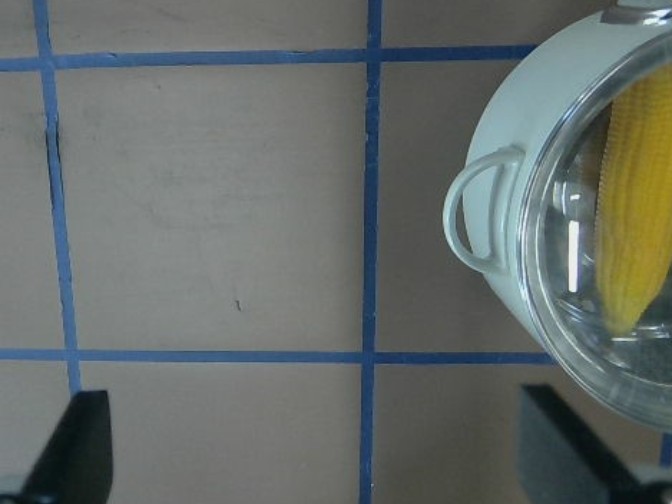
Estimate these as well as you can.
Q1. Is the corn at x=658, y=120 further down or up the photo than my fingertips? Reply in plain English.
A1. The corn at x=658, y=120 is further up in the photo.

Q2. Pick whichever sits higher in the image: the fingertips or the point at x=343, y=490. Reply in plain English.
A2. The fingertips are higher in the image.

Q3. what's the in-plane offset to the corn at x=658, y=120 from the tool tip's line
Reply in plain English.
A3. Move 8.8 inches to the right and 2.3 inches up to align with the corn at x=658, y=120.

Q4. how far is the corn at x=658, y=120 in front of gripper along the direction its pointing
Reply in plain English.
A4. 9.1 inches from the fingertips.

